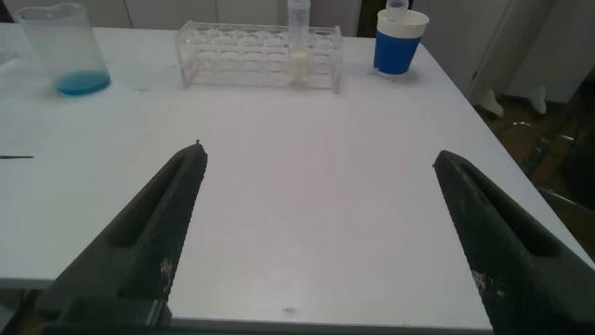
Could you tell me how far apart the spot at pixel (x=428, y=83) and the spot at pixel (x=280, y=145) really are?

293 millimeters

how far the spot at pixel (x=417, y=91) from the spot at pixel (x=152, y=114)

393 millimeters

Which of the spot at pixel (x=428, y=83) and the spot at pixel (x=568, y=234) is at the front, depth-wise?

the spot at pixel (x=568, y=234)

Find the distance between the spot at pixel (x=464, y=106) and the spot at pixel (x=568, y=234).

227 millimeters

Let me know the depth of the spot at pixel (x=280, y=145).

362 millimeters

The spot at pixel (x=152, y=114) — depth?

403 millimeters

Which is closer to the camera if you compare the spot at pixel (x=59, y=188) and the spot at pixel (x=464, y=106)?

the spot at pixel (x=59, y=188)

